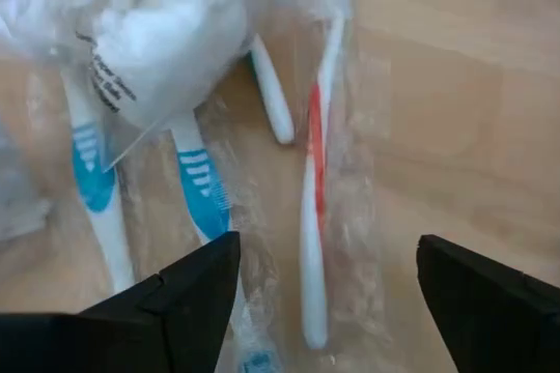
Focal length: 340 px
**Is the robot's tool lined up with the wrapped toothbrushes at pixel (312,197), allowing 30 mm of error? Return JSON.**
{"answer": true}

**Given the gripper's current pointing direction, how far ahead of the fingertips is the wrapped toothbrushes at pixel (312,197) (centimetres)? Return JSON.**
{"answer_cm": 1.4}

